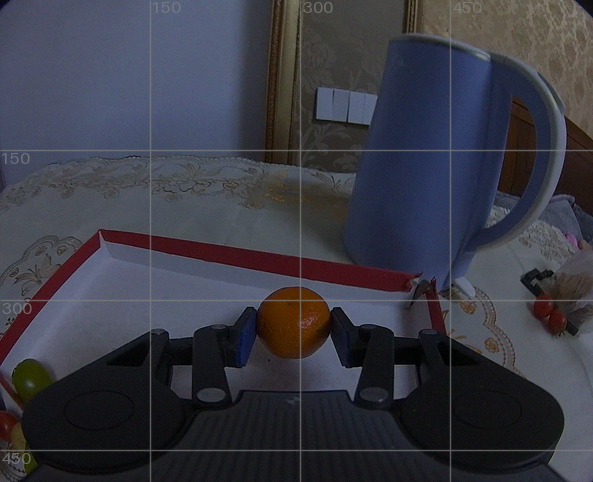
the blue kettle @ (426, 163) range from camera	0.195 m
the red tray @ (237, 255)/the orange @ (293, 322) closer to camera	The orange
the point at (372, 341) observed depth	0.084 m
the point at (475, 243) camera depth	0.207 m
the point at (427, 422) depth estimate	0.044 m
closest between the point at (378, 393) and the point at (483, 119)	The point at (378, 393)
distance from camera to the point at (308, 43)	0.570 m
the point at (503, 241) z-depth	0.182 m
